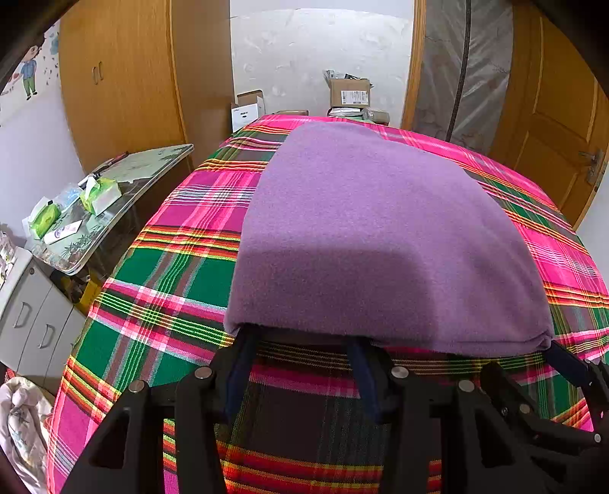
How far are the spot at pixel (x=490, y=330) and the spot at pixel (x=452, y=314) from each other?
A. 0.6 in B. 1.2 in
B
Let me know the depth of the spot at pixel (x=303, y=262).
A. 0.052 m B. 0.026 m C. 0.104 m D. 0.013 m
C
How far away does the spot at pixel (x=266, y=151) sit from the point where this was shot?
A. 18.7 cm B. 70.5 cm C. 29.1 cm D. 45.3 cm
C
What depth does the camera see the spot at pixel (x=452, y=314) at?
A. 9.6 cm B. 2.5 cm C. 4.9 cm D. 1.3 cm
A
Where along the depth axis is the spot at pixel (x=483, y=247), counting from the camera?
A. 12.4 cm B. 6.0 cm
A
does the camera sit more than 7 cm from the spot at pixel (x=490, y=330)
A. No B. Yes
B
